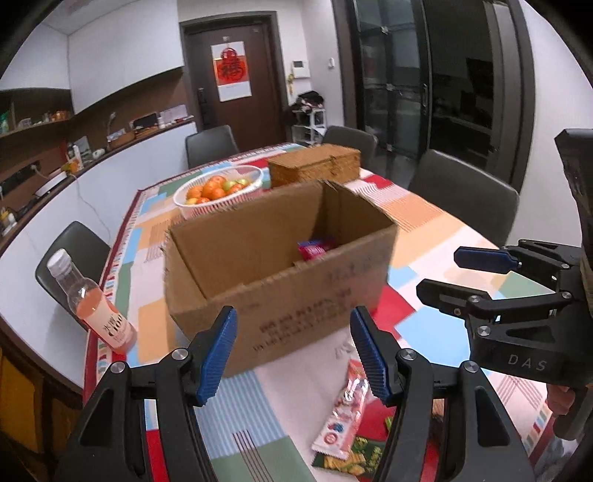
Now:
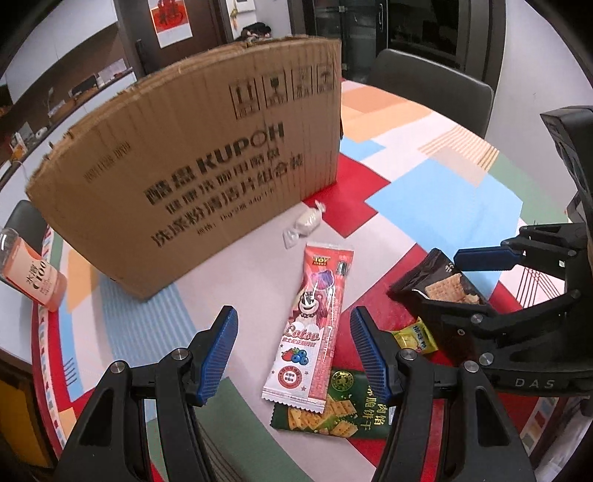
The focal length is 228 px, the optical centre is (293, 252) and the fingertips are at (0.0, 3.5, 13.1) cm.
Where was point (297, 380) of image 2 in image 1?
[335, 440]
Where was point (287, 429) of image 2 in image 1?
[322, 467]
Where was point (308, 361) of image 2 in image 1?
[343, 430]
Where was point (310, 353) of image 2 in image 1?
[345, 426]
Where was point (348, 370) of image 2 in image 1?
[365, 437]
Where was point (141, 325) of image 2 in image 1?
[223, 395]
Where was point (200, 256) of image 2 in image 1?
[277, 356]
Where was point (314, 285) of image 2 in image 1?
[353, 387]
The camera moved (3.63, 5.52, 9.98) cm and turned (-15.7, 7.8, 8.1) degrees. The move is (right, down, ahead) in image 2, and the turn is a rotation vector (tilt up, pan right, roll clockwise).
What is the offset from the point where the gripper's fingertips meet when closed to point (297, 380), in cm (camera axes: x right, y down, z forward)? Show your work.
In image 1: (335, 440)
Lens distortion: too large to triangulate
Depth ≈ 12.2 cm
Right of the camera ≈ 0.2 cm
Down from the camera ≈ 7.7 cm
Offset = (right, down, depth) − fingertips = (0.2, 7.7, 12.2) − (0.0, 3.5, 13.1) = (0.2, 4.2, -0.9) cm
Between the fingers? no
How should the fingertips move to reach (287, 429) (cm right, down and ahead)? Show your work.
In image 1: (322, 467)
Lens distortion: too large to triangulate
Depth ≈ 11.2 cm
Right of the camera ≈ -0.4 cm
Down from the camera ≈ 11.1 cm
Offset = (right, down, depth) − fingertips = (-0.4, 11.1, 11.2) − (0.0, 3.5, 13.1) = (-0.4, 7.6, -1.9) cm
Between the fingers? no
